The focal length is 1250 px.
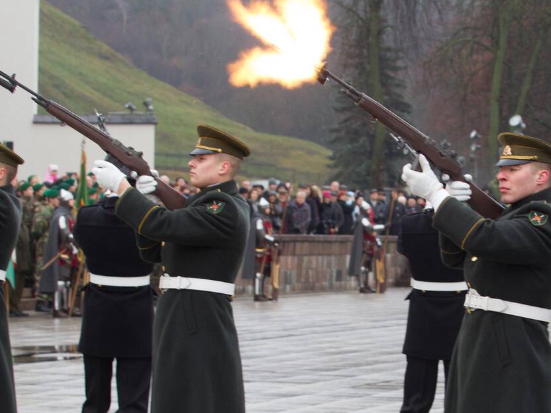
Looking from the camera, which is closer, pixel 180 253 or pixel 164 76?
pixel 180 253

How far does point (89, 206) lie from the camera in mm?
8599

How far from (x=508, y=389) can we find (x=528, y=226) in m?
0.77

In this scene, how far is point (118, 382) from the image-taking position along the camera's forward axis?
8.18 m

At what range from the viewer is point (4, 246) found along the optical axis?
7655 millimetres

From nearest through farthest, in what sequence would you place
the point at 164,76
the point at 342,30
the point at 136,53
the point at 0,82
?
1. the point at 0,82
2. the point at 342,30
3. the point at 164,76
4. the point at 136,53

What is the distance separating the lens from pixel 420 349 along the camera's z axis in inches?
345

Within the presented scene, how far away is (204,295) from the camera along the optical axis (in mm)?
6559

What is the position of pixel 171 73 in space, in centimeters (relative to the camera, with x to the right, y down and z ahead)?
(-361, -463, 4341)

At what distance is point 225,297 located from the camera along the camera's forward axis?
6.66 meters

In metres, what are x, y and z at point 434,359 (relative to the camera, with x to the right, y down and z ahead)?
(1.11, 1.06, 8.72)

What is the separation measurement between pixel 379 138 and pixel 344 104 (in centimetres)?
1074

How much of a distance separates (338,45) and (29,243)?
1936cm

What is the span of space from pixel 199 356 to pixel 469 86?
122ft

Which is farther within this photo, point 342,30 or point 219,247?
point 342,30

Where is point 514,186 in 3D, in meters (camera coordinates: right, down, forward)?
(1.16, -0.10, 6.08)

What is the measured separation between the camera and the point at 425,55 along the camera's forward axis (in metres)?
39.4

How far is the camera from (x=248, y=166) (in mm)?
64969

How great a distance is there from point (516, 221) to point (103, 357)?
11.0ft

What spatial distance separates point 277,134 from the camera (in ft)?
229

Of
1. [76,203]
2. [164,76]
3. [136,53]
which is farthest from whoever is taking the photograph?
[136,53]

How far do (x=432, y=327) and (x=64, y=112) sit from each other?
2995mm

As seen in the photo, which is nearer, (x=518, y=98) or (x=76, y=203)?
(x=76, y=203)
